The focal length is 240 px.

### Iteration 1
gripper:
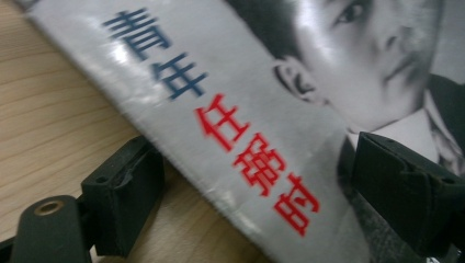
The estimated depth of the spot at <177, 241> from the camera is 0.09 meters.
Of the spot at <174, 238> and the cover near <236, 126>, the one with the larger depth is the spot at <174, 238>.
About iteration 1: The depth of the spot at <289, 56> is 0.09 meters.

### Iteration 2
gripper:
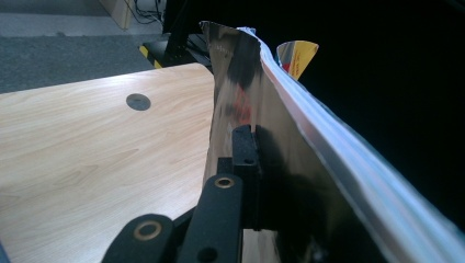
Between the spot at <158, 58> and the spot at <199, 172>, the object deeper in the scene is the spot at <158, 58>.
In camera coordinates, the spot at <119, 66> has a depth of 1.41 meters.
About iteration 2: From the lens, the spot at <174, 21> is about 1.53 meters away.

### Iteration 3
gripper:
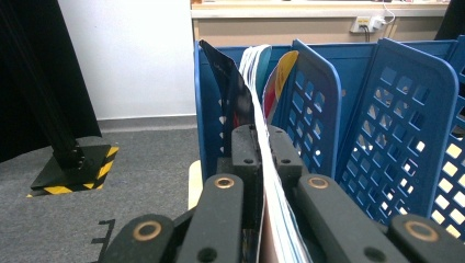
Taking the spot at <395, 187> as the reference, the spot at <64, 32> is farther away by 0.80 meters.
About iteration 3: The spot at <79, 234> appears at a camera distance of 1.01 meters.
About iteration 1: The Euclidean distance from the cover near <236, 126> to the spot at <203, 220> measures 0.05 meters.
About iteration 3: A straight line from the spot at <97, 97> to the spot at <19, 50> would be 0.58 meters long.
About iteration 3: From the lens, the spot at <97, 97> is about 1.50 meters away.
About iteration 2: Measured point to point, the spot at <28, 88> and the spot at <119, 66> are 0.46 meters apart.
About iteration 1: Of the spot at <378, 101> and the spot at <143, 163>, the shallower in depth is the spot at <143, 163>.
